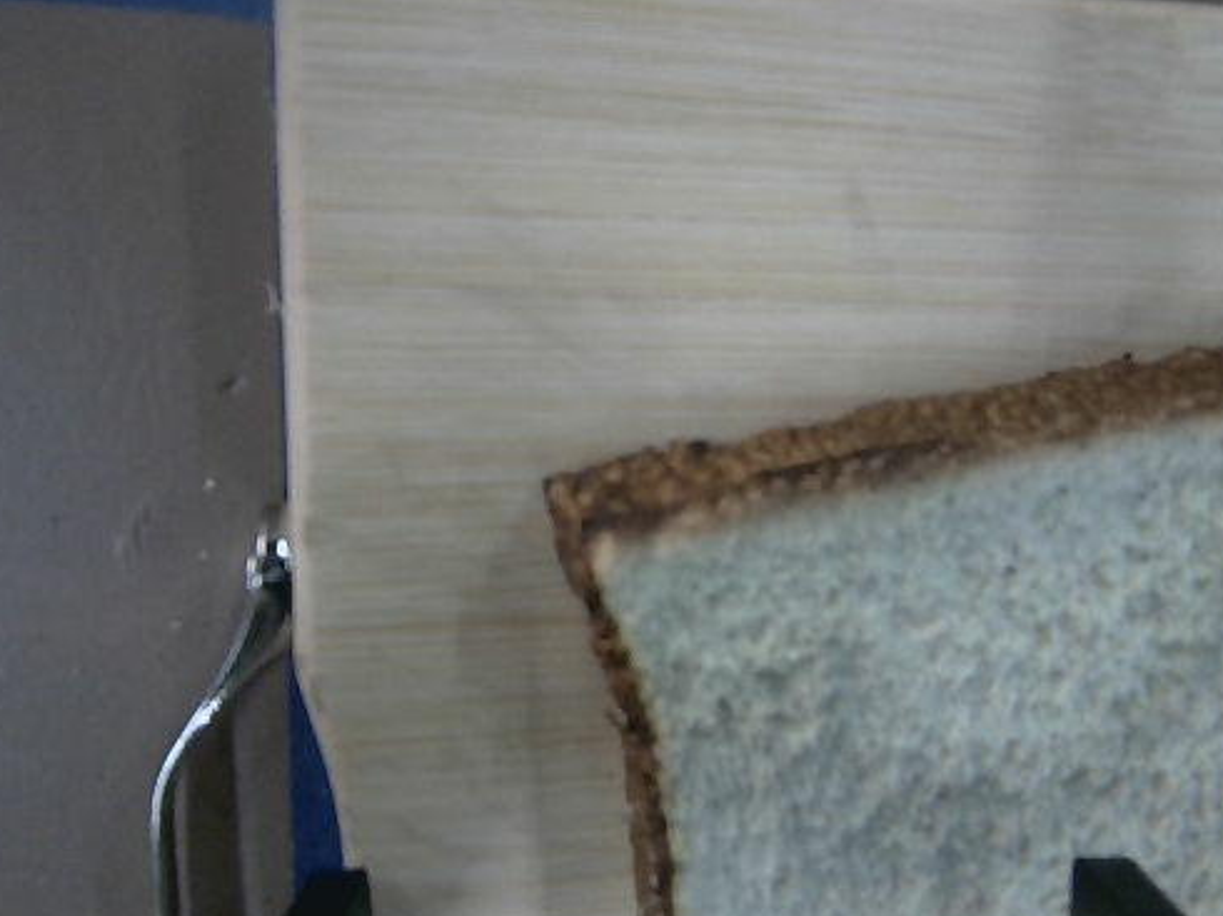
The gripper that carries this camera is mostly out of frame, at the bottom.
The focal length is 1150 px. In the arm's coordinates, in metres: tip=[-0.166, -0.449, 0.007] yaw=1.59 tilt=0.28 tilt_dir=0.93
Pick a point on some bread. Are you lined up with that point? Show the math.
Bread: pixel (929, 650)
Spot straight below the gripper: (714, 895)
Gap right in the image ≈ 0.021 m
Gap up in the image ≈ 0.042 m
Image right, in the arm's axes = (cos(yaw), sin(yaw)) = (cos(1.59), sin(1.59)) = (-0.019, 1.000)
Image up, in the arm's axes = (-sin(yaw), cos(yaw)) = (-1.000, -0.019)
Move = gap right × image right + gap up × image up = 0.021 × (-0.019, 1.000) + 0.042 × (-1.000, -0.019) = (-0.042, 0.020) m
New position = tip + move = (-0.166, -0.449) + (-0.042, 0.020) = (-0.208, -0.429) m
Distance to move = √((-0.042)² + 0.020²) = 0.047 m
Lined up (within 0.02 m)? 0.047 ≥ 0.02, so no
